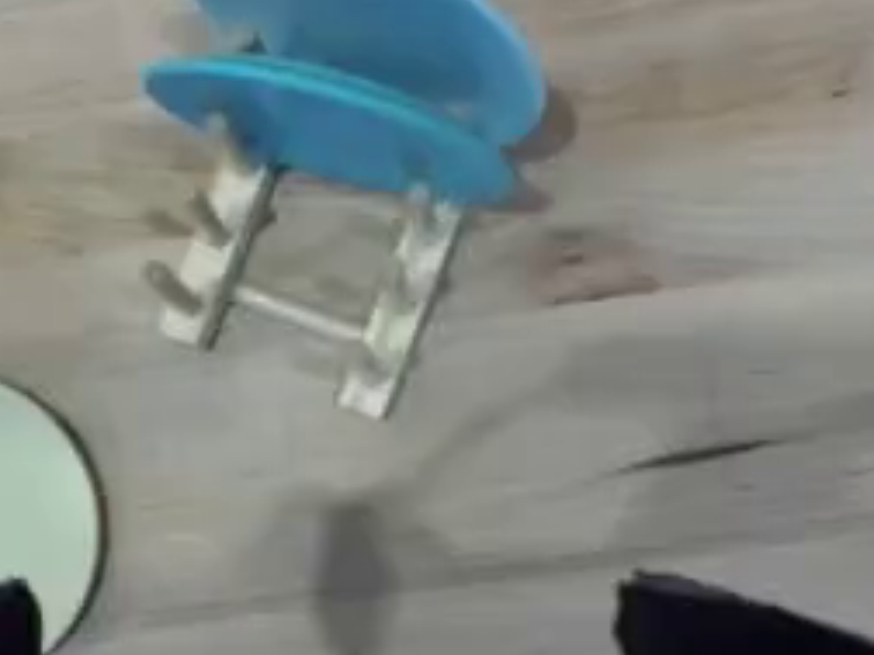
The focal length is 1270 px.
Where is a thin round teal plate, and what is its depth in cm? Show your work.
Position in the image: (324, 123)
Edges: (146, 74), (511, 173)
Size in the image = √((511 − 146)² + (173 − 74)²) = 378 px
Actual size ≈ 10.7 cm
Distance from the camera = focal length × actual size ÷ size in the image = 1270 × 10.7 ÷ 378 = 35.9 cm
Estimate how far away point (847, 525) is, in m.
0.43
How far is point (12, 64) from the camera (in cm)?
45.8
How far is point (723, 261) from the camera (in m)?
0.43
